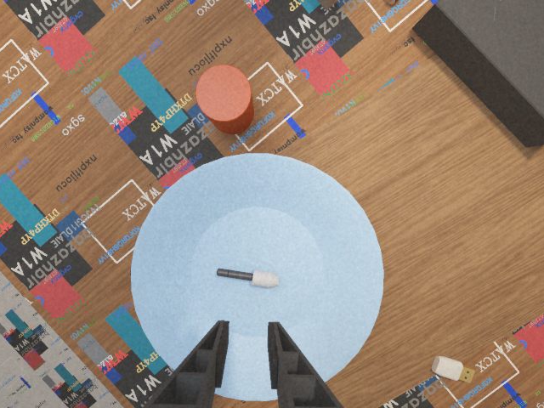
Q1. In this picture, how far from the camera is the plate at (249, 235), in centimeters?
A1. Around 25.1 cm.

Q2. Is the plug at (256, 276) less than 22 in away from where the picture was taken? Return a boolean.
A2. True

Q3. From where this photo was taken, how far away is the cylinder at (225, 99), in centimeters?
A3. Around 19.6 cm.

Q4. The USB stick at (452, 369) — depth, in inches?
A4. Around 10.2 in.

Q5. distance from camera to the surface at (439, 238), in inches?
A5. Around 10.2 in.

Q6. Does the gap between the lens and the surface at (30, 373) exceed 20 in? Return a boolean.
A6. True

